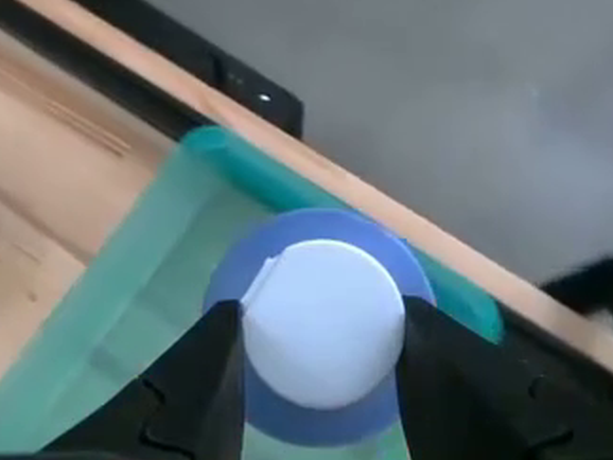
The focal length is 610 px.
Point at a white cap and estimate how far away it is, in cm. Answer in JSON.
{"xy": [324, 313], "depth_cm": 9.9}
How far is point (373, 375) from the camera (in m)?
0.099
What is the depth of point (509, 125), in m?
1.287
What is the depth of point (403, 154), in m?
1.282
